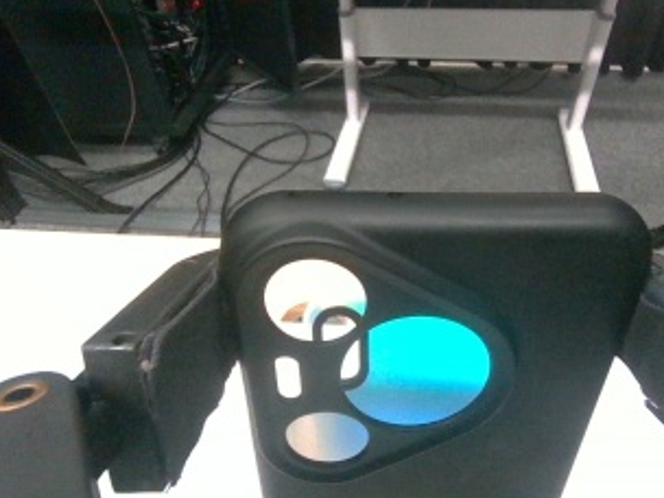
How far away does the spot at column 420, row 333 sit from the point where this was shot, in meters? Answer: about 0.085 m
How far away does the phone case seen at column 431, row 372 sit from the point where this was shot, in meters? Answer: about 0.088 m
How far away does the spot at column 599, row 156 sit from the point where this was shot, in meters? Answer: about 1.471 m
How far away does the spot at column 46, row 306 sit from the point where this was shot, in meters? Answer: about 0.363 m
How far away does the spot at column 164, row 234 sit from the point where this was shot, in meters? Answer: about 1.400 m
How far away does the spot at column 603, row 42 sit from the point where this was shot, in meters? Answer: about 1.293 m
